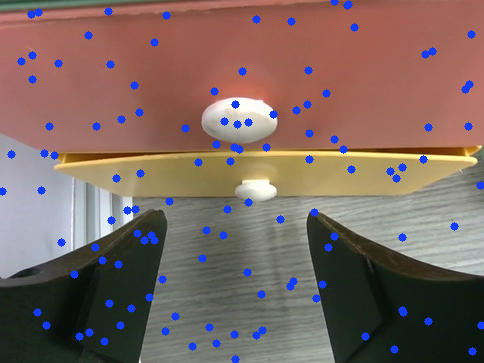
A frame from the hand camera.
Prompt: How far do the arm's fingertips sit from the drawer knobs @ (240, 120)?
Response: 7.6 cm.

